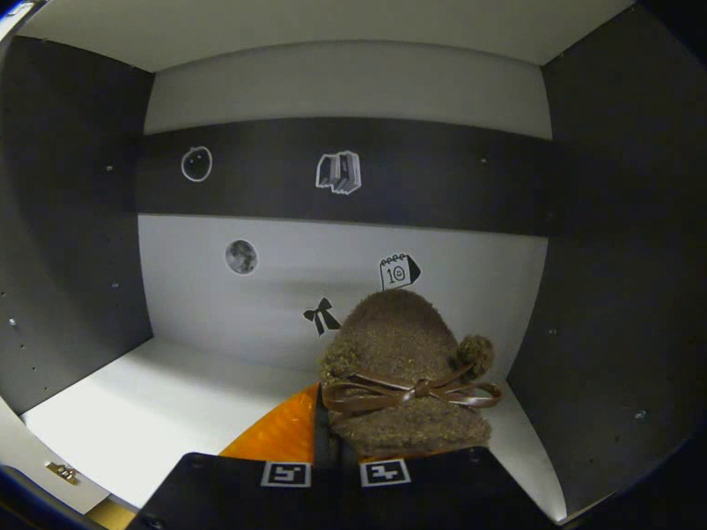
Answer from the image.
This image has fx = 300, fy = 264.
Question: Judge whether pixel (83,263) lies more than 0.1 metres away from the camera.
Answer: yep

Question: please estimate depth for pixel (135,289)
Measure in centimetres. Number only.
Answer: 31.2

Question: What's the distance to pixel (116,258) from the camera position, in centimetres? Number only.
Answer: 27.3

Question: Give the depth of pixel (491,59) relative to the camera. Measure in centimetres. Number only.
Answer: 22.8

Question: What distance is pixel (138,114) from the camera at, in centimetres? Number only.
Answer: 25.6

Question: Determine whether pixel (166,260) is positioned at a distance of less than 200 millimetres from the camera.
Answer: nope

